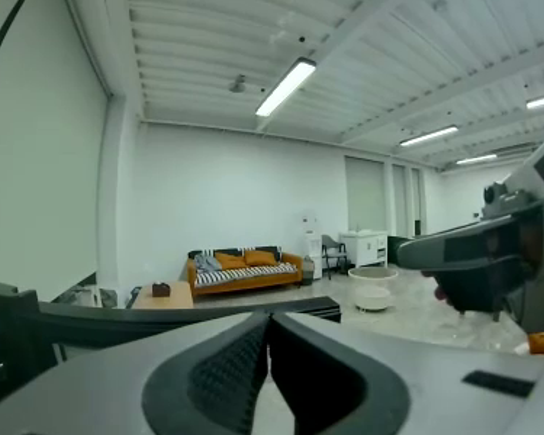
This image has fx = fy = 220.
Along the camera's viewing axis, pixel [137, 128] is 2.90 meters out.
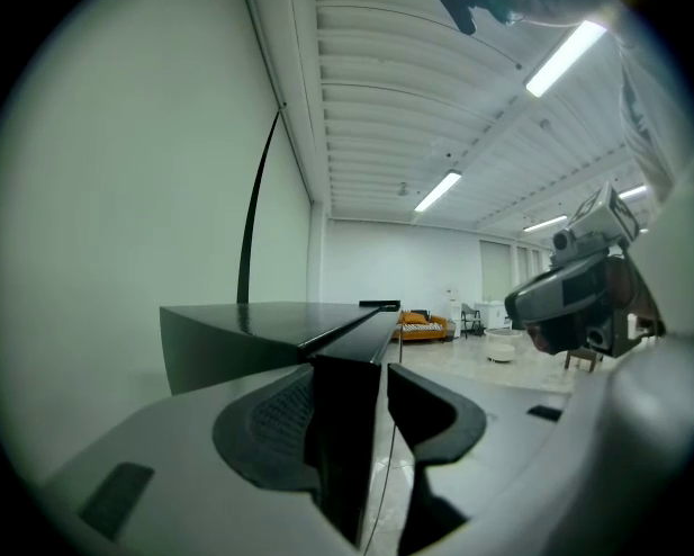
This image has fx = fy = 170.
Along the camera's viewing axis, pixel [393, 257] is 3.92 meters out.
